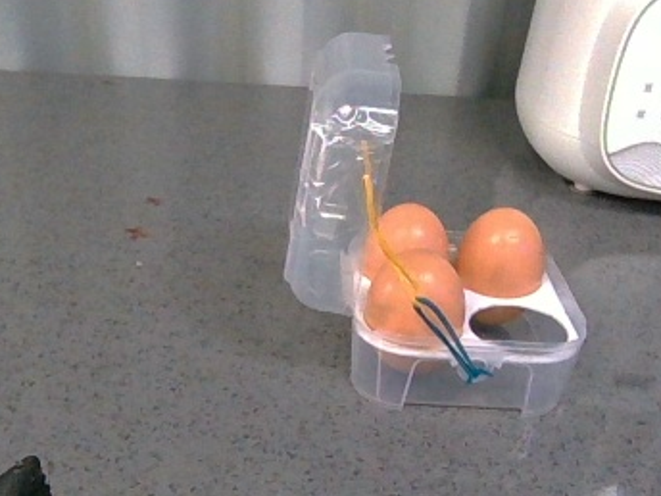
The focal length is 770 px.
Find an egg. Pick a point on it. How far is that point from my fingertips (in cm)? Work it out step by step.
Where the fingertips would meet: pixel (360, 486), depth: about 10.2 cm
Egg: pixel (500, 260), depth: about 34.8 cm
Forward = object depth - fingertip depth = 34.8 - 10.2 = 24.6 cm
Right of the fingertips: about 8.5 cm
Down from the fingertips: about -5.1 cm
Total distance = sqrt(forward^2 + right^2 + down^2) = sqrt(24.6^2 + 8.5^2 + (-5.1)^2) = 26.5 cm
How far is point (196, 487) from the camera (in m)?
0.286
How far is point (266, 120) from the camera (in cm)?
68.7
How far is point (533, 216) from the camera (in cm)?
52.1
